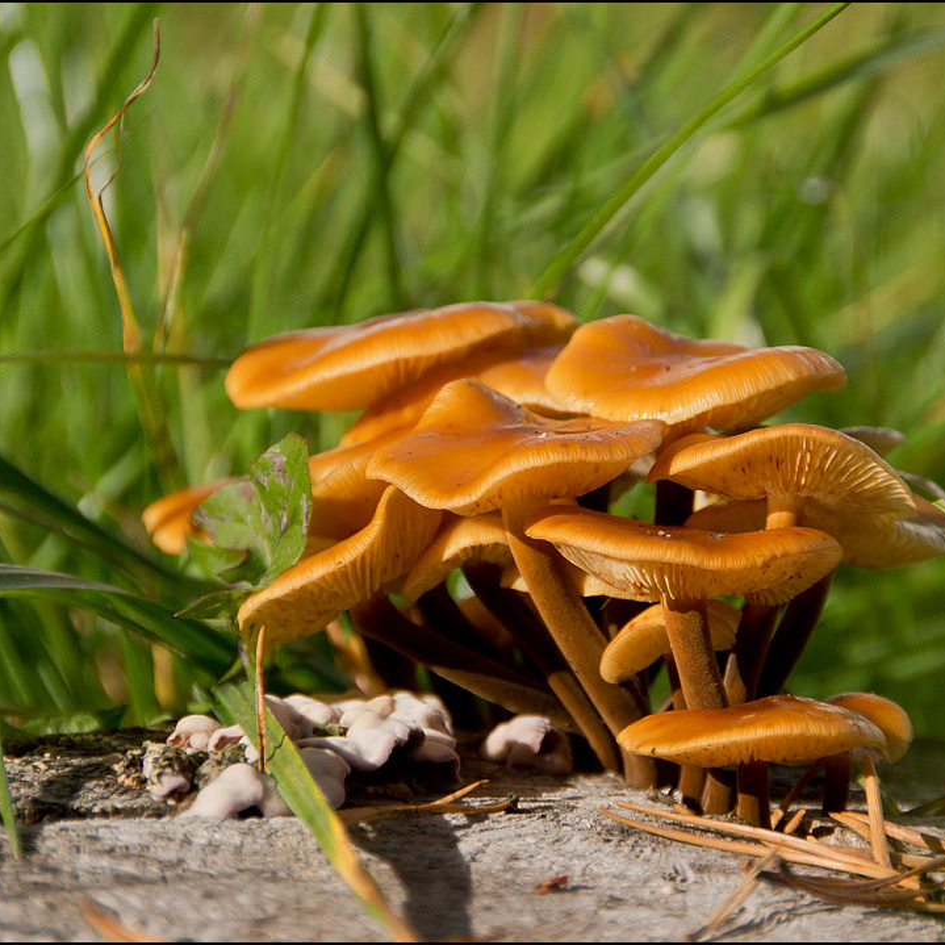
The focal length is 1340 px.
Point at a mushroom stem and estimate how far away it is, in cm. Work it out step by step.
Position in the image: (576, 639)
Edge pixels: (507, 506), (652, 786)
Size in the image = sqrt((652 - 507)**2 + (786 - 506)**2) = 315 px
Real size ~ 3.8 cm
Depth = focal length * real size / size in the image = 1340 * 3.8 / 315 = 16.2 cm
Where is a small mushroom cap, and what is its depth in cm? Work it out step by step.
Position in the image: (384, 354)
Edge pixels: (225, 387), (572, 317)
Size in the image = sqrt((572 - 225)**2 + (387 - 317)**2) = 354 px
Real size ~ 4.7 cm
Depth = focal length * real size / size in the image = 1340 * 4.7 / 354 = 17.8 cm
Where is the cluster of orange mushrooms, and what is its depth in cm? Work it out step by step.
Position in the image: (555, 546)
Edge pixels: (230, 394), (907, 724)
Size in the image = sqrt((907 - 230)**2 + (724 - 394)**2) = 753 px
Real size ~ 9.1 cm
Depth = focal length * real size / size in the image = 1340 * 9.1 / 753 = 16.2 cm
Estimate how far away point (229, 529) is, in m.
0.169
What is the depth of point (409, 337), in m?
0.171
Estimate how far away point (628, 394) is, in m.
0.156
